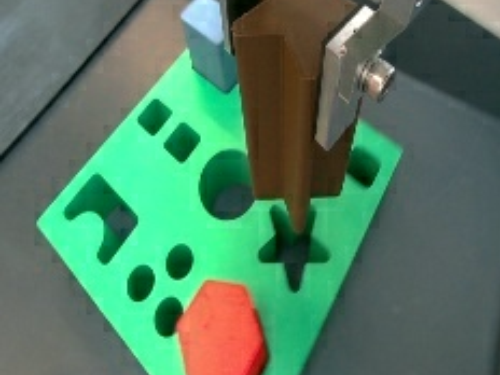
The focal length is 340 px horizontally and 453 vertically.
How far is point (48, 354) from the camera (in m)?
0.289
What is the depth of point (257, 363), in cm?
20.6
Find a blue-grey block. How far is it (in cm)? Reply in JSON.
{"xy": [201, 20], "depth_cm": 31.0}
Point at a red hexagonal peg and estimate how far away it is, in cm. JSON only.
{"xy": [220, 337], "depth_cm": 19.5}
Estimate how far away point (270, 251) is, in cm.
28.3
